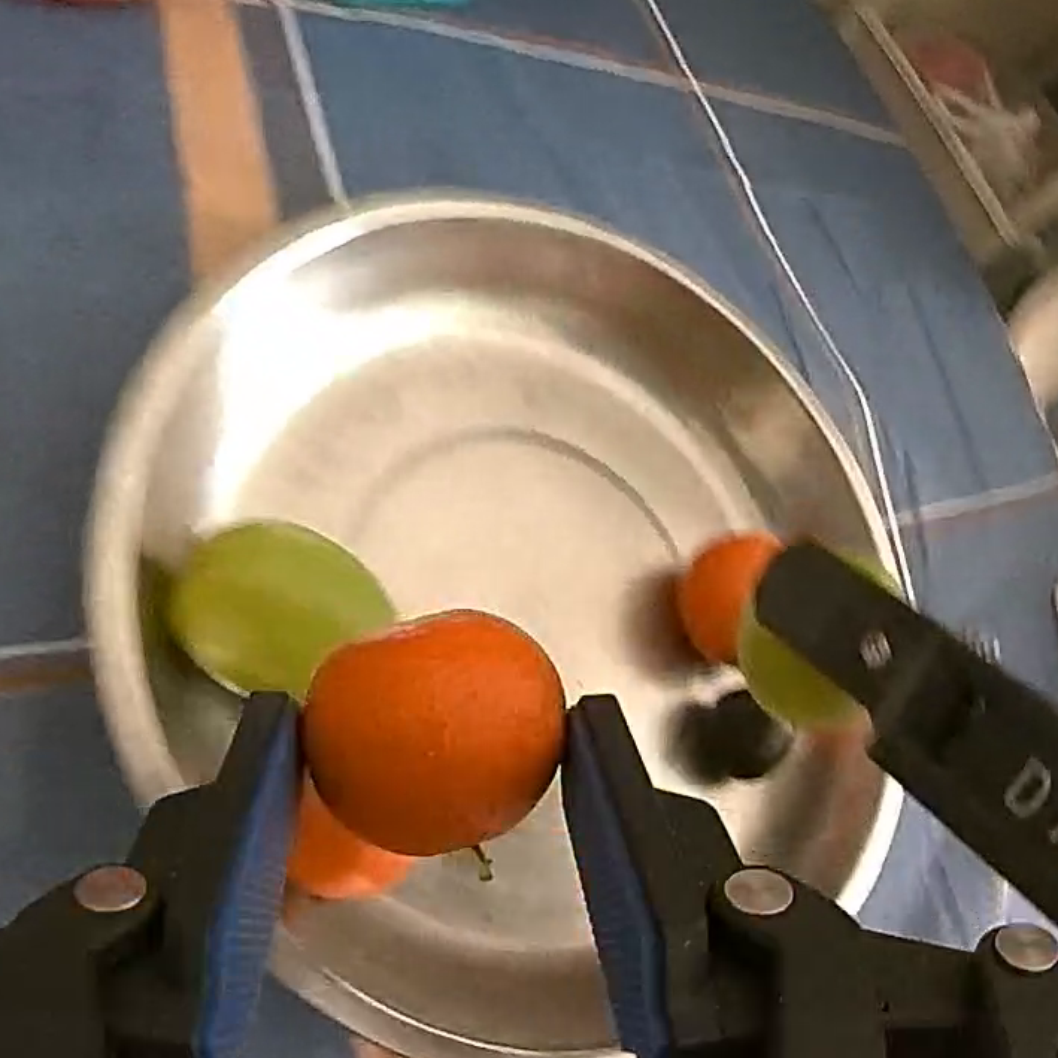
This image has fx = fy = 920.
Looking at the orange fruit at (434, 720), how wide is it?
Around 3 cm.
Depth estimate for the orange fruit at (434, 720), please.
Around 11 cm.
